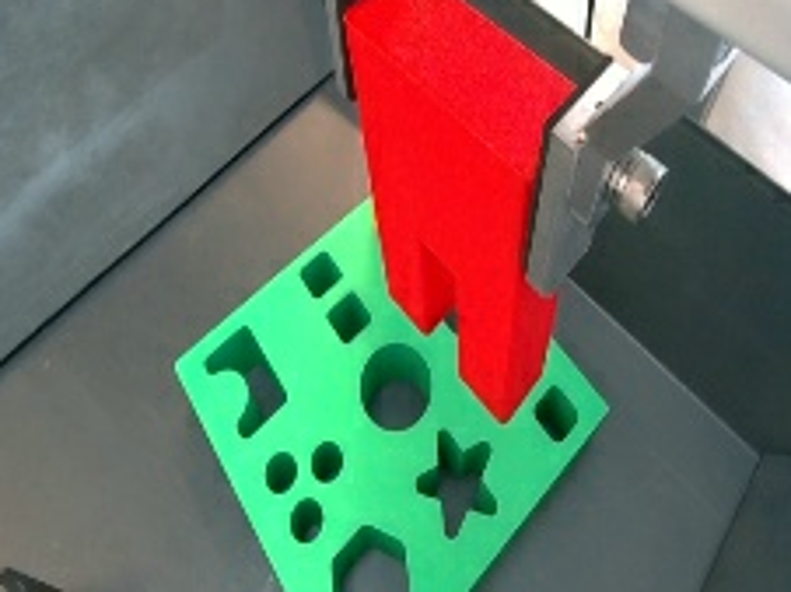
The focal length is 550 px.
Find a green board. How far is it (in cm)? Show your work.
Location: (372, 481)
Edges: (207, 335), (492, 556)
Apparent span = sqrt((492 - 207)**2 + (556 - 335)**2) = 361 px
True span ~ 24.1 cm
Depth = focal length * true span / apparent span = 550 * 24.1 / 361 = 36.7 cm
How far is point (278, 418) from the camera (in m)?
0.39
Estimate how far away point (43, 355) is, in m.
0.46
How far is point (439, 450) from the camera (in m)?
0.41
